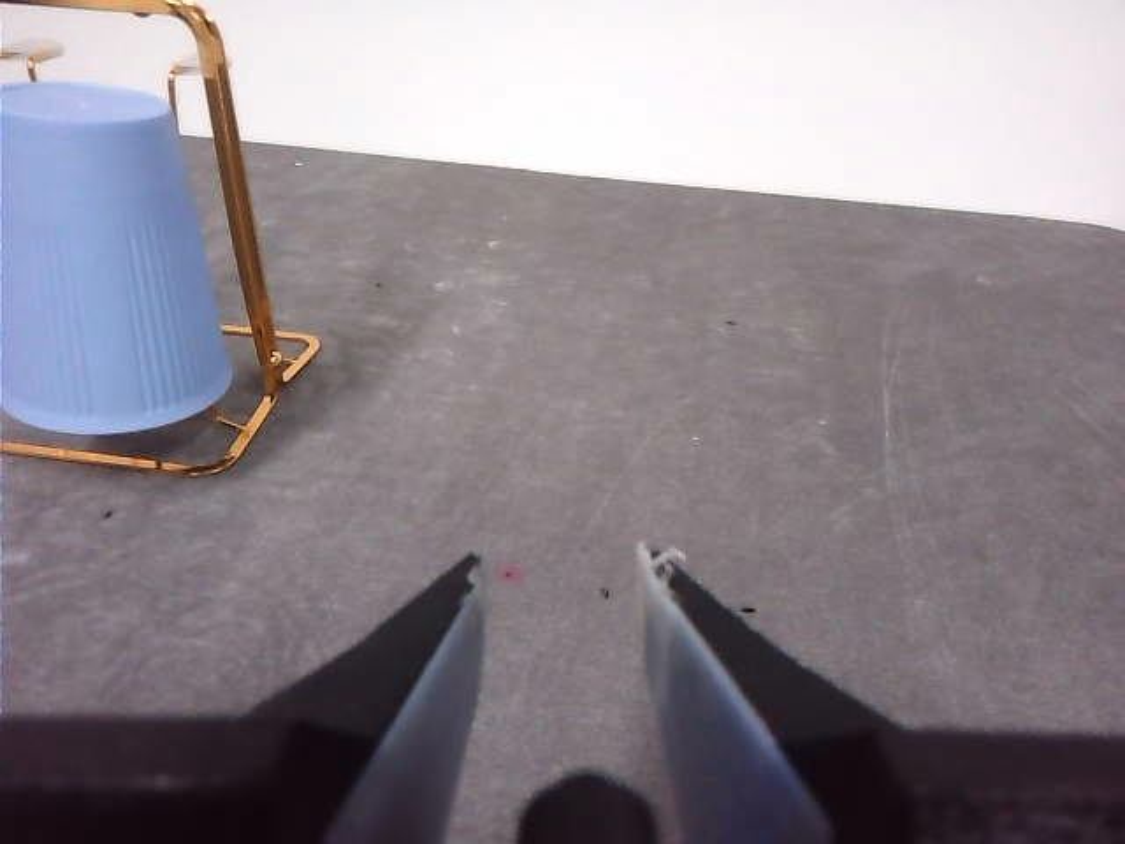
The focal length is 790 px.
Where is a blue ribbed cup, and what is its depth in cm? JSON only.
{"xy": [111, 338], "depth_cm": 27.5}
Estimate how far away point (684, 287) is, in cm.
53.3
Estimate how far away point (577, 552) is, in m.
0.310
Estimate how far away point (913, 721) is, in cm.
25.7
